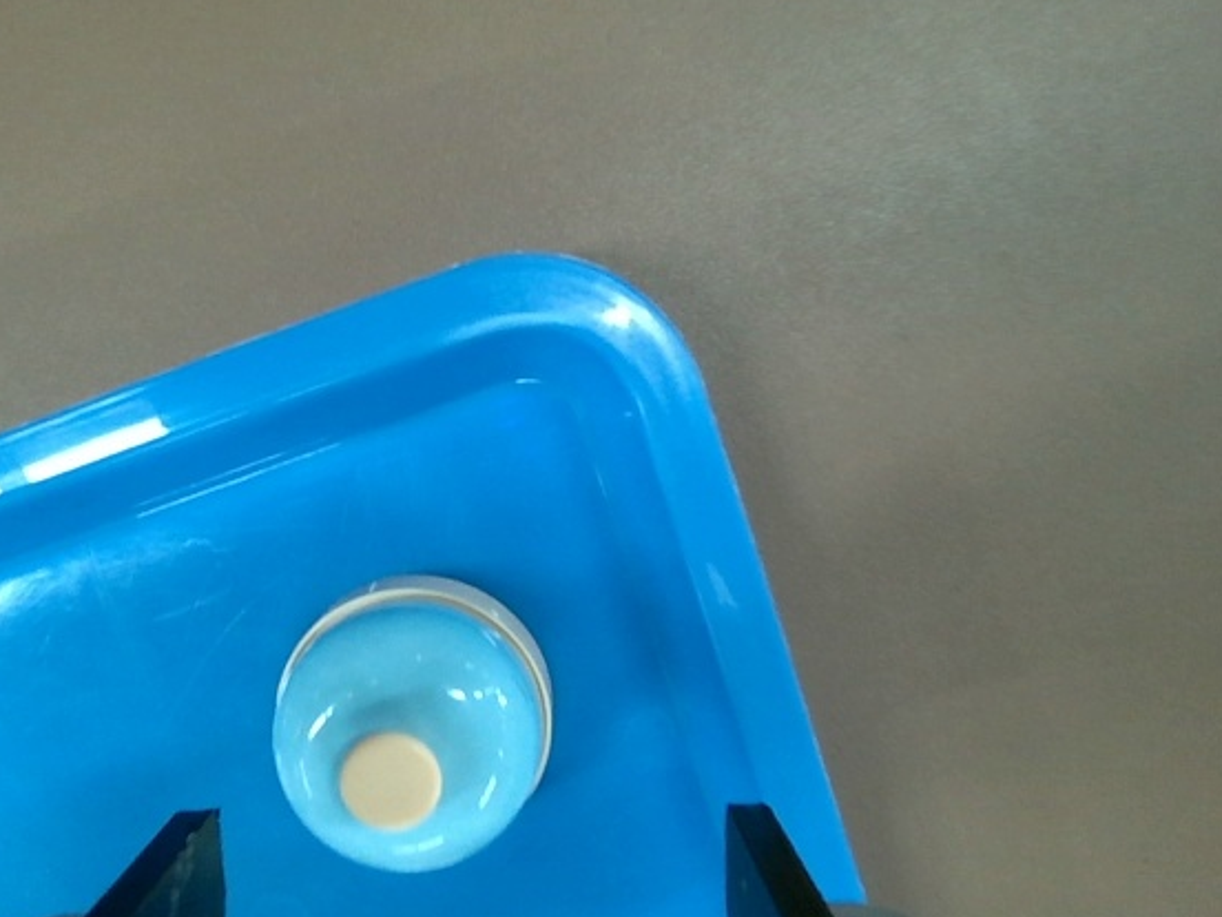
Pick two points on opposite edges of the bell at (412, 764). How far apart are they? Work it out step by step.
Actual size ≈ 6.2 cm
Endpoints: (412, 577), (412, 871)
Size in the image = 871 - 577 = 294 px
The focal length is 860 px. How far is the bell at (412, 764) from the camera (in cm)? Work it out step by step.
Distance = focal length * actual size / size in the image = 860 * 6.2 / 294 = 18.1 cm
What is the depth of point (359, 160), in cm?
19.5
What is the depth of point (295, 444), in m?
0.193
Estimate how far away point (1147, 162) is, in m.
0.191
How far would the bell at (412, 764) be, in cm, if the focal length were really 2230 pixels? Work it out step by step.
Distance = focal length * actual size / size in the image = 2230 * 6.2 / 294 = 47.0 cm
